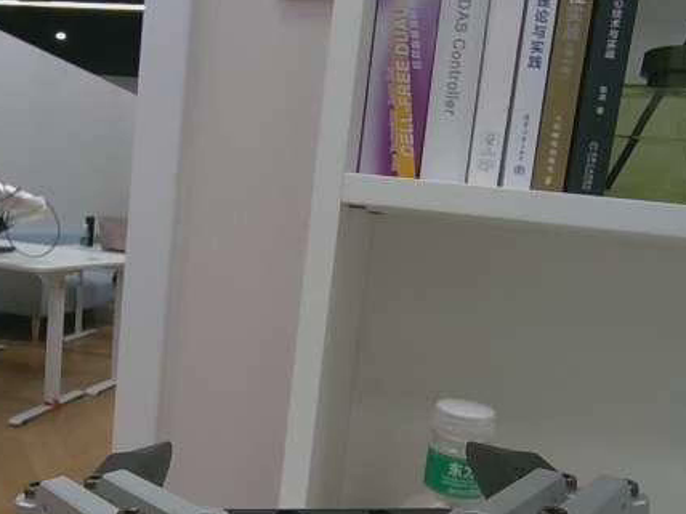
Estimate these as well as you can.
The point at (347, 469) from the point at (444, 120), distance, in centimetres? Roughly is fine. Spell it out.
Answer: thirty-seven centimetres
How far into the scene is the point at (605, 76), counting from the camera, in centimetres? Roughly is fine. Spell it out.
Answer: forty-two centimetres
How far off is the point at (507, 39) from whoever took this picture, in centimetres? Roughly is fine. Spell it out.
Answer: forty-two centimetres
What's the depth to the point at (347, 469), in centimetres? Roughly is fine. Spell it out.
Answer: sixty-three centimetres
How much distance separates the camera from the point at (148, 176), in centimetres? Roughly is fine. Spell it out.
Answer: sixty-five centimetres
